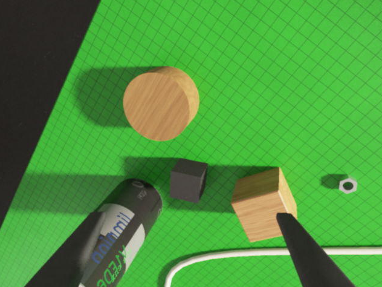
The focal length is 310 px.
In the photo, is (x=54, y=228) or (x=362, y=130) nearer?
(x=362, y=130)

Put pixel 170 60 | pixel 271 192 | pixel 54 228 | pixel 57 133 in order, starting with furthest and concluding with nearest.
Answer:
1. pixel 54 228
2. pixel 57 133
3. pixel 170 60
4. pixel 271 192

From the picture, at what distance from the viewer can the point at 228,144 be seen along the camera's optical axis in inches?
11.01

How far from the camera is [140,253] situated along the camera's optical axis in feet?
1.19

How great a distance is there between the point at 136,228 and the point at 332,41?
211 millimetres

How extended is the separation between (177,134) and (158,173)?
7.0cm

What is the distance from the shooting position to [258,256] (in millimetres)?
319

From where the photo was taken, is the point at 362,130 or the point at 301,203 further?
the point at 301,203

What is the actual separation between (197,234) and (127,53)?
7.53 inches

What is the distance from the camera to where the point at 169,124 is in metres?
0.25

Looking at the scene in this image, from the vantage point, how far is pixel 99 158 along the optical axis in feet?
1.06

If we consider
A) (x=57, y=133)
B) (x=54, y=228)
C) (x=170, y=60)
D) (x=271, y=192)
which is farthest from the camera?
(x=54, y=228)

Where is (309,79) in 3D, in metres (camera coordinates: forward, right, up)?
(0.240, 0.091, 0.049)

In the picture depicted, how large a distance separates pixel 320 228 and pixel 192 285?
161 mm

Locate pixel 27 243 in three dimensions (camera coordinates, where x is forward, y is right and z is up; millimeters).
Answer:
(411, -213, -129)

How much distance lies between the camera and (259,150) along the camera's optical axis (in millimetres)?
274

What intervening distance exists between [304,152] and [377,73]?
0.258 feet

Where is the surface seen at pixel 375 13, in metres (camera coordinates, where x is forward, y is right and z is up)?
(0.213, 0.125, 0.088)

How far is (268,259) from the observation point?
0.32 metres

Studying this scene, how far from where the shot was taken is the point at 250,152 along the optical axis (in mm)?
277

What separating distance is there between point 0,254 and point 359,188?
1.492ft

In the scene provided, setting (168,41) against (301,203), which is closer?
(168,41)

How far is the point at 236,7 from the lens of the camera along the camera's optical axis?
0.23 m
